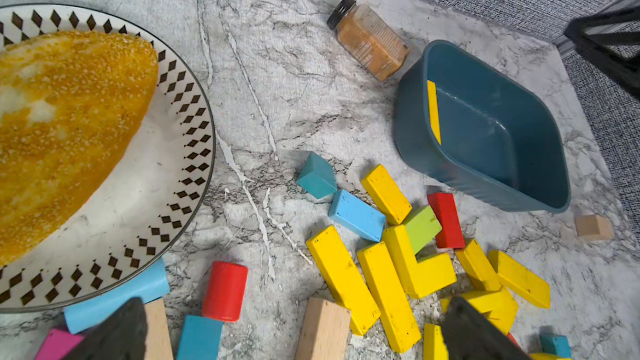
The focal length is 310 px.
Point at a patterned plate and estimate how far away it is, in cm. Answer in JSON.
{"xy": [137, 214], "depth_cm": 23.6}
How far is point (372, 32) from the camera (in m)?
0.367
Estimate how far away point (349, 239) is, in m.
0.314
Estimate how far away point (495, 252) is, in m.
0.377
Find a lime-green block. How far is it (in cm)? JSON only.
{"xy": [420, 224], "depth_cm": 33.7}
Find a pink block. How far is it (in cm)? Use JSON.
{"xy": [61, 341], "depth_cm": 19.2}
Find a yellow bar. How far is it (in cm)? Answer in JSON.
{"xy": [331, 256], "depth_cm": 28.5}
